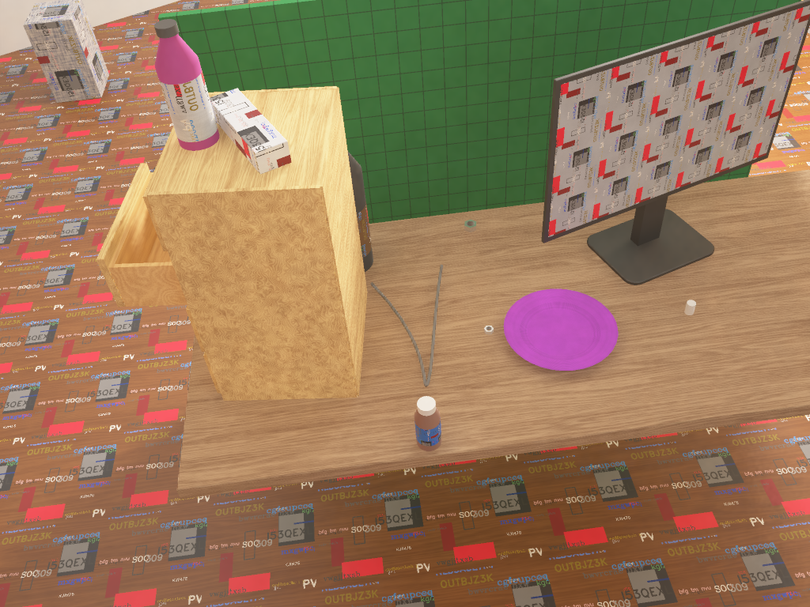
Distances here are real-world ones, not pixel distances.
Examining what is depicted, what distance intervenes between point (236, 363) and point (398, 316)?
0.345 m

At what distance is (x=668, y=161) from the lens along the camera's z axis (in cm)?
145.9

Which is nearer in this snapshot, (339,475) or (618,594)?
(339,475)

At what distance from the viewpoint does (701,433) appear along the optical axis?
2093 millimetres

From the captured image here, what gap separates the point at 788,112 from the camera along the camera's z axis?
3169mm

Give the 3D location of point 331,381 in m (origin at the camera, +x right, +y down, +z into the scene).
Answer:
(-0.129, 0.137, 1.351)

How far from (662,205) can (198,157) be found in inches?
36.53

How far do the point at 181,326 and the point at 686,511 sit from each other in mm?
1617

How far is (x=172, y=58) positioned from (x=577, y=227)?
2.593 ft

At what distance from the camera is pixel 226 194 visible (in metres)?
1.066

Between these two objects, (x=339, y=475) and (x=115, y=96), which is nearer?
(x=339, y=475)

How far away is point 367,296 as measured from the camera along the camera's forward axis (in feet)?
5.133

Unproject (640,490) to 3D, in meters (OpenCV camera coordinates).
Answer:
(0.607, 0.483, 1.983)

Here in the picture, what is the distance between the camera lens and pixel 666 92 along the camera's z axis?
52.70 inches

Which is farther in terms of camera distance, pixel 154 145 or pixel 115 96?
pixel 115 96

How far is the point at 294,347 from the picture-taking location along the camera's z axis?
1.289m

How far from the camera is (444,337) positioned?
1472 mm
